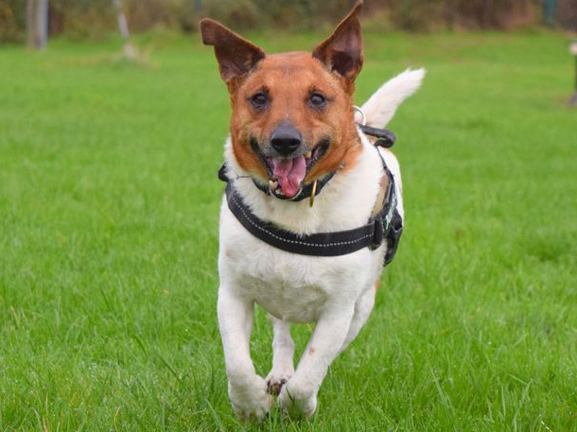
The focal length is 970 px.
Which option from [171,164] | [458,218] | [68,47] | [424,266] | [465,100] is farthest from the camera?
[68,47]

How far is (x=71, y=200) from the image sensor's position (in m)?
7.02

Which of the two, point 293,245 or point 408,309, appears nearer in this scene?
point 293,245

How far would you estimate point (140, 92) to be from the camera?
15.9 m

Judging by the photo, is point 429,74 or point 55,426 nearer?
point 55,426

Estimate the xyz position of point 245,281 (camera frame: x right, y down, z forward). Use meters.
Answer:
(-0.15, 0.23, 3.46)

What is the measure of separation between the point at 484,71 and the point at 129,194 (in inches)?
695

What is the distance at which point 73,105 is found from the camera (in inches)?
526

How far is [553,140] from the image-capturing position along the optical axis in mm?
11514

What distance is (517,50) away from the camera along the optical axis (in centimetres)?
2914

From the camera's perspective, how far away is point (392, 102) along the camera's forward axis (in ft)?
14.9

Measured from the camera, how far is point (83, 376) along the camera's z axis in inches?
146

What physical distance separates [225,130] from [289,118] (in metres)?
8.20

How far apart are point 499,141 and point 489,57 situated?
16952mm

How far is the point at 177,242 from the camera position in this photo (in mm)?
5911

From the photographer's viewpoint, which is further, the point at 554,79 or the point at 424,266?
the point at 554,79

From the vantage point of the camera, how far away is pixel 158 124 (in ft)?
39.0

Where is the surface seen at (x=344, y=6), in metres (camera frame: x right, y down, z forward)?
(1.88, -7.01, 32.37)

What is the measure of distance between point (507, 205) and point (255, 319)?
3427 millimetres

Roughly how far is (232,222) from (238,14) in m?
28.9

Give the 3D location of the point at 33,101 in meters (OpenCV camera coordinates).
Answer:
(-3.48, -1.57, 13.39)

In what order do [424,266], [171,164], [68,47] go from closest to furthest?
[424,266] → [171,164] → [68,47]

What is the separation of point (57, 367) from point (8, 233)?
231cm
